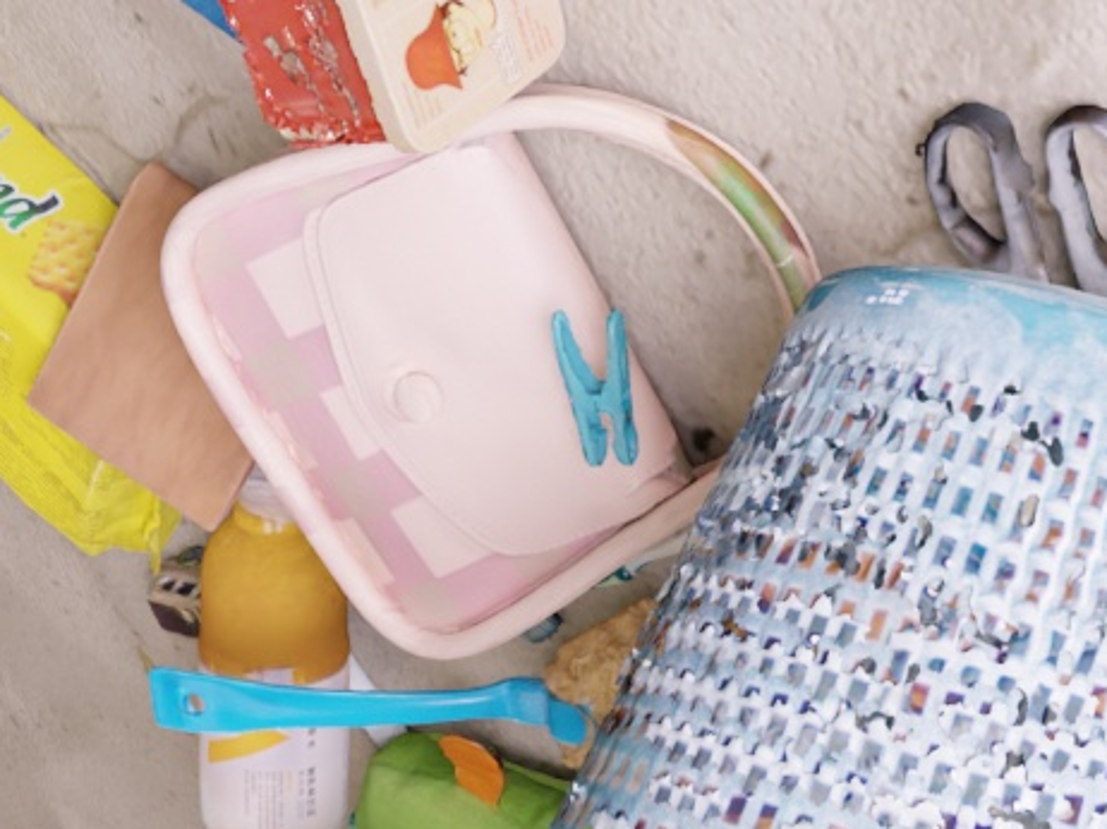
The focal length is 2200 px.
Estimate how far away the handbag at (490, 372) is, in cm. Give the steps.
Edge pixels: (265, 476), (748, 160)
True span across the line of sight ≈ 19.9 cm
Span in the image = √((748 − 265)² + (476 − 160)²) = 577 px
Distance = focal length × true span / span in the image = 2200 × 19.9 / 577 = 75.9 cm
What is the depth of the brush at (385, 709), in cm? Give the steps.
Edge pixels: (151, 699), (649, 627)
True span across the line of sight ≈ 19.4 cm
Span in the image = √((649 − 151)² + (699 − 627)²) = 503 px
Distance = focal length × true span / span in the image = 2200 × 19.4 / 503 = 84.9 cm
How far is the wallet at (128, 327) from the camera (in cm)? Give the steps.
Edge pixels: (195, 187), (72, 438)
True span across the line of sight ≈ 11.2 cm
Span in the image = √((195 − 72)² + (438 − 187)²) = 280 px
Distance = focal length × true span / span in the image = 2200 × 11.2 / 280 = 88.0 cm
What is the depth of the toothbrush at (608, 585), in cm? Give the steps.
Edge pixels: (527, 644), (686, 535)
True span across the line of sight ≈ 7.4 cm
Span in the image = √((686 − 527)² + (644 − 535)²) = 193 px
Distance = focal length × true span / span in the image = 2200 × 7.4 / 193 = 84.4 cm
